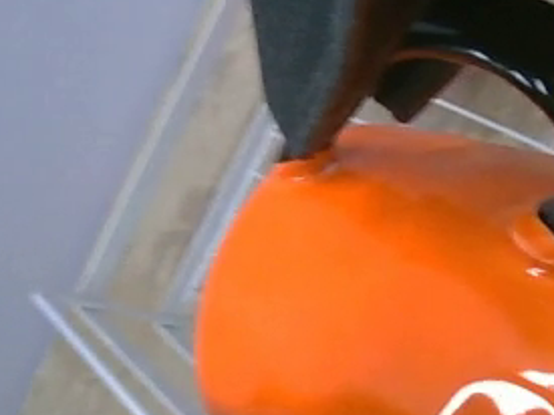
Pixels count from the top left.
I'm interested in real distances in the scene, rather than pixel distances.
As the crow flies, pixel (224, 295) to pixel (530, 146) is 30.5 centimetres.
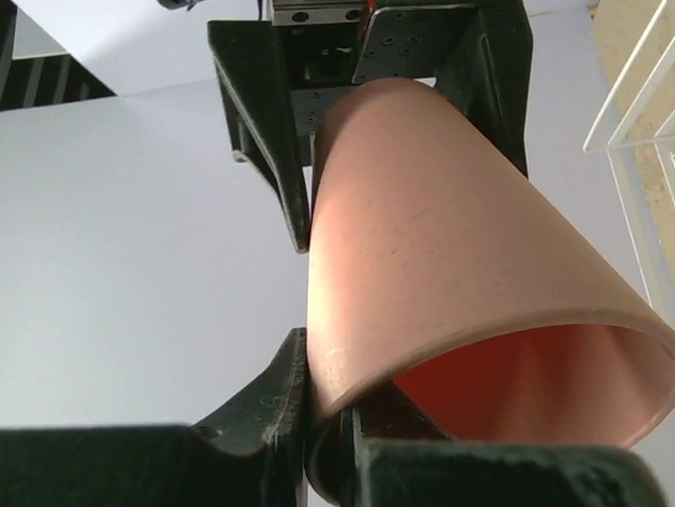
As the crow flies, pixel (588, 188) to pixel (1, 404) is 101.6 centimetres.
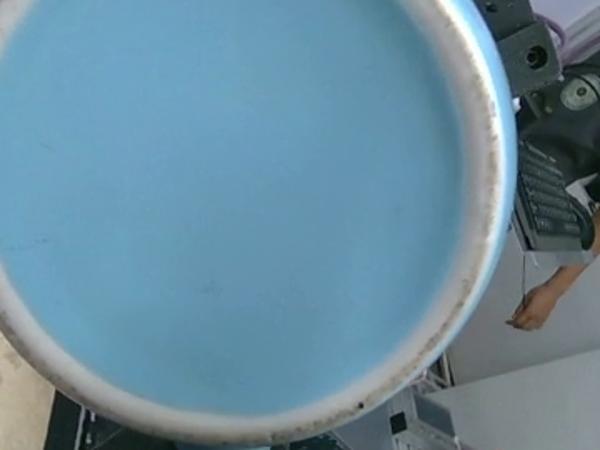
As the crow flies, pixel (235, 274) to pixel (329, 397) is 1.8 centimetres.
